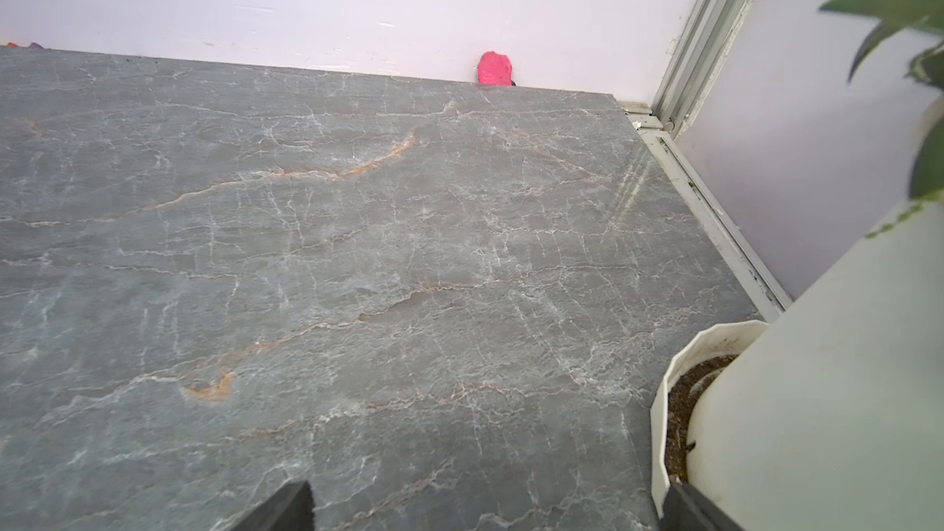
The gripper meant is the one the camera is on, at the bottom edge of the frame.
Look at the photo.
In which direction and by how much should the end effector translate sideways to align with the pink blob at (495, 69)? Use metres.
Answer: right 0.01 metres
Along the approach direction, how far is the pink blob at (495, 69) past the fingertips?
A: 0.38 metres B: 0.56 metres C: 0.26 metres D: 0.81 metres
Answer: A: 0.38 metres
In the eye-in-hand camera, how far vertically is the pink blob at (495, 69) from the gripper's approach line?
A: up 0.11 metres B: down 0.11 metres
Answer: A: up 0.11 metres
